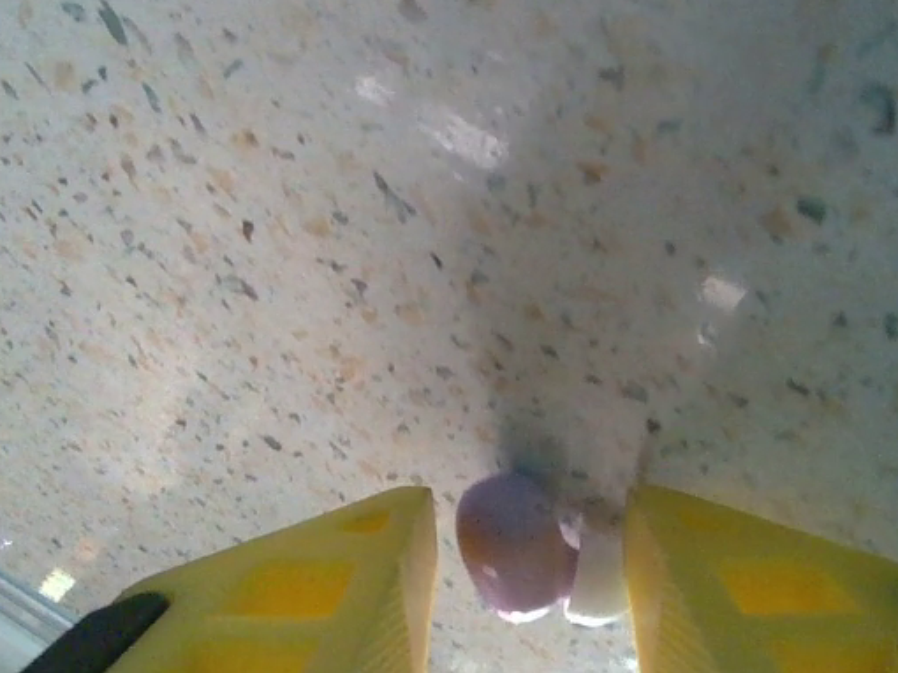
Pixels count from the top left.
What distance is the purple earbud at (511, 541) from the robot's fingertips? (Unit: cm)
0.4 cm.

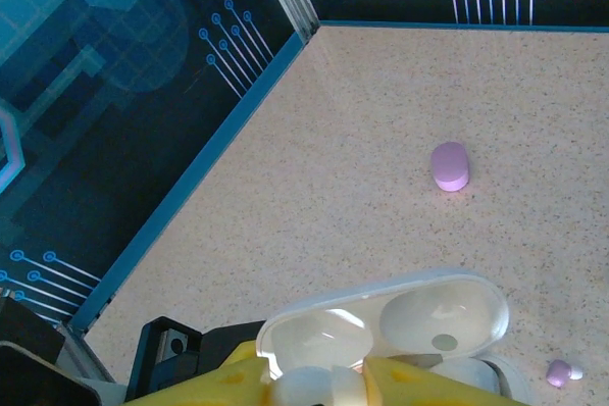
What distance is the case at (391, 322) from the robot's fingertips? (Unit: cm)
2.2 cm.

